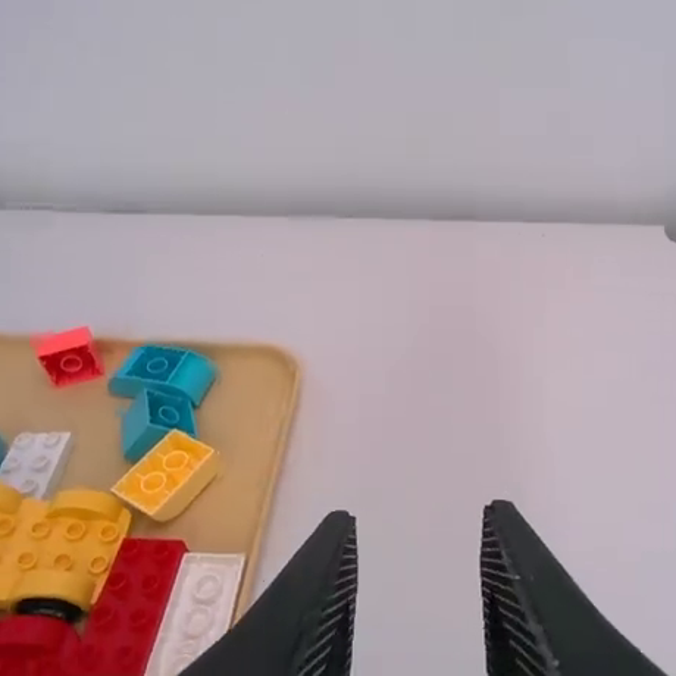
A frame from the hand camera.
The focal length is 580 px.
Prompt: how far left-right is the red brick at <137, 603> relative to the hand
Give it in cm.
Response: 13 cm left, approximately.

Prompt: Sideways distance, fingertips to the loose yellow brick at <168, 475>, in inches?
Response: Estimate: 5 in left.

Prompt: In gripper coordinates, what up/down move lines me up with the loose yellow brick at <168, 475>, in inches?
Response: The gripper should go 6 in down.

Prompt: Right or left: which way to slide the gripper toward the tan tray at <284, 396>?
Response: left

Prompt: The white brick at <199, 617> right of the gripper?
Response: No.

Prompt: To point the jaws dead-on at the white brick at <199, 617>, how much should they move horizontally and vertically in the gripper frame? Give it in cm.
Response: It's 10 cm left and 17 cm down.

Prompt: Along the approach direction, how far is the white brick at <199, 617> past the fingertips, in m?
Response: About 0.11 m.

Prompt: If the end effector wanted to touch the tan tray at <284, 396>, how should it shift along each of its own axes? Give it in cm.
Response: The gripper should go 9 cm left, 14 cm down and 26 cm forward.

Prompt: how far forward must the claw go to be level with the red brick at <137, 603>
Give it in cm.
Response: Around 11 cm forward.

